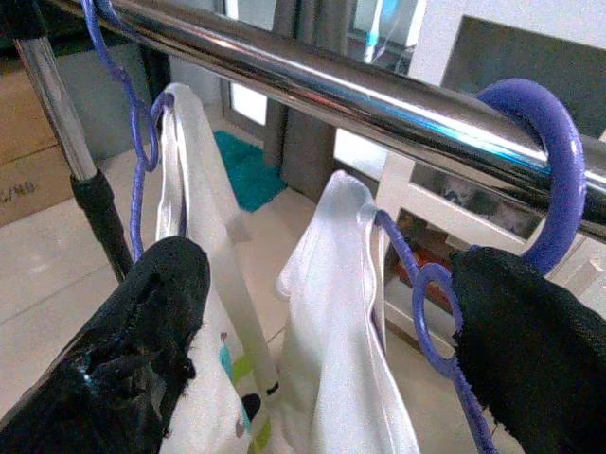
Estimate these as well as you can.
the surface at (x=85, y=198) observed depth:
35.5 centimetres
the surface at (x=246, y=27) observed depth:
14.4 centimetres
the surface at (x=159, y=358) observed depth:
7.1 centimetres
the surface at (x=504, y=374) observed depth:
7.7 centimetres
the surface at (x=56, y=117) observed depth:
30.7 centimetres
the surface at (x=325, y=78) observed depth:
12.4 centimetres
